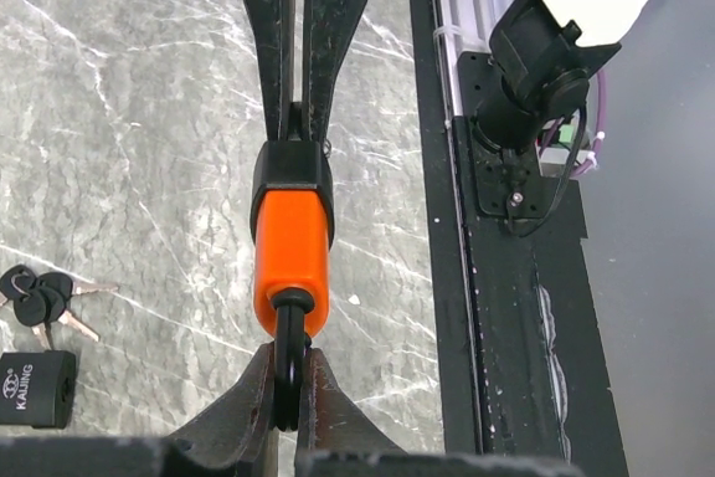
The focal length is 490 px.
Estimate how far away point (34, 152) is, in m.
0.433
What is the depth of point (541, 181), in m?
0.480
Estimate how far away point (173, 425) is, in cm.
37.4
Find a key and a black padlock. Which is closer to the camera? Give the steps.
Key: at (17, 280), depth ≈ 38.2 cm
Black padlock: at (32, 394), depth ≈ 34.3 cm
Depths: 34.3 < 38.2
Closer to the camera: black padlock
